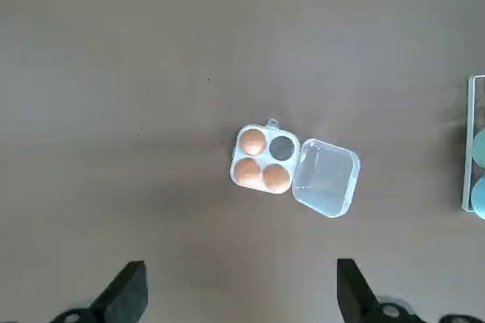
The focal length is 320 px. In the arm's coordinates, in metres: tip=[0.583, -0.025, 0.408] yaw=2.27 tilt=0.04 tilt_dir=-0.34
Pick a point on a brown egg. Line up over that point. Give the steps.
Brown egg: at (253, 142)
Where the gripper would land: (266, 150)
Offset right in the image ≈ -0.020 m
Offset up in the image ≈ 0.015 m
Image right, in the arm's axes = (cos(yaw), sin(yaw)) = (cos(2.27), sin(2.27)) = (-0.644, 0.765)
Image up, in the arm's axes = (-sin(yaw), cos(yaw)) = (-0.765, -0.644)
Move = offset right × image right + offset up × image up = -0.020 × (-0.644, 0.765) + 0.015 × (-0.765, -0.644) = (0.001, -0.025) m
New position = tip + move = (0.583, -0.025) + (0.001, -0.025) = (0.584, -0.050) m
Length of the move = √(0.001² + (-0.025)²) = 0.025 m
Already lined up (within 0.02 m)? 0.025 ≥ 0.02, so no
